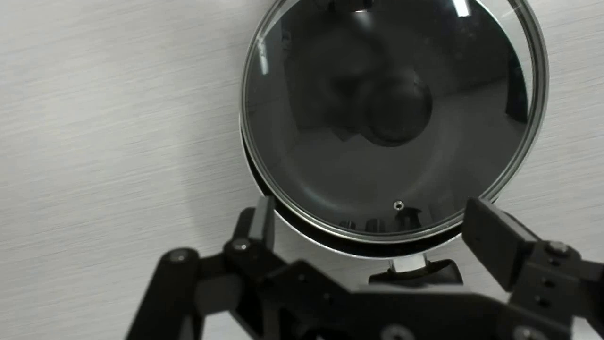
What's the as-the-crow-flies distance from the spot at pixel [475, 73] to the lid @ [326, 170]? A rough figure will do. around 18 centimeters
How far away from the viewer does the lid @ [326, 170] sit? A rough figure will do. around 40 centimeters
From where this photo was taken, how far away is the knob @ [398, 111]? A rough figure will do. around 24 centimeters
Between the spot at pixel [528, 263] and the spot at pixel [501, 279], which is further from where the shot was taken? the spot at pixel [501, 279]
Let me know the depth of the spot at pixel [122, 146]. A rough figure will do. around 42 centimeters
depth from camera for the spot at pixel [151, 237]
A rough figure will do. around 43 centimeters
